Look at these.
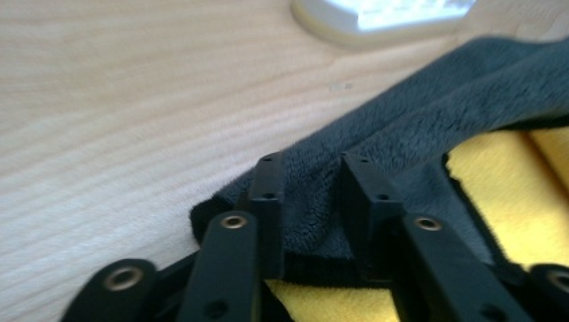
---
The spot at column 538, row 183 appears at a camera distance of 167 millimeters.
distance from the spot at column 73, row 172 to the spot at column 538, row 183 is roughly 234 millimeters
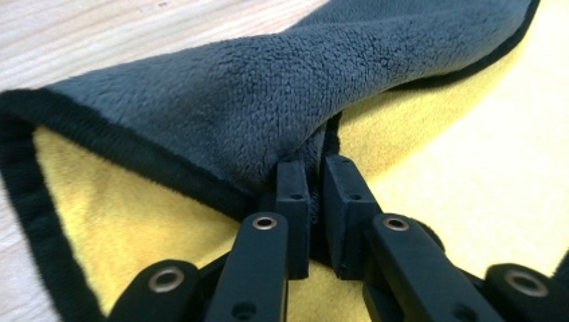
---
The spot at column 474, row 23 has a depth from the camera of 144 millimeters.
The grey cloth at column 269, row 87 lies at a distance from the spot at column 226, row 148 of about 25 millimeters.
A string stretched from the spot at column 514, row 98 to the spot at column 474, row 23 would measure 51 millimeters.
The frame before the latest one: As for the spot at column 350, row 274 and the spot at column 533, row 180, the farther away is the spot at column 533, row 180.
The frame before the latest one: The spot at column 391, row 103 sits 152 millimeters from the camera.
